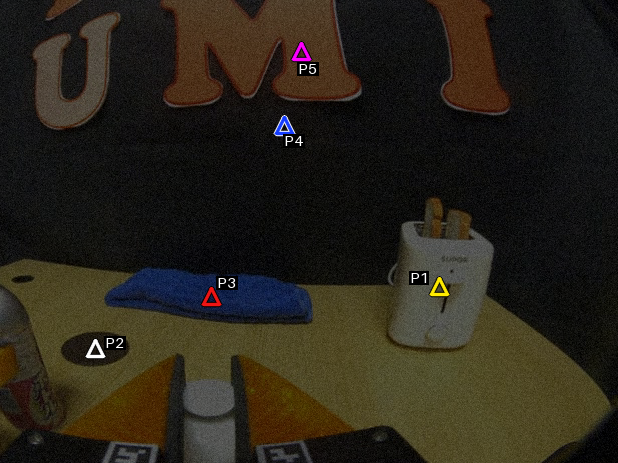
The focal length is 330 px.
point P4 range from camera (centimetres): 54.6
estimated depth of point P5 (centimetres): 49.9
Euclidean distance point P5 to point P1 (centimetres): 48.0
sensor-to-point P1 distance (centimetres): 37.1
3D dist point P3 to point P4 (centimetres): 36.2
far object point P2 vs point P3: point P3
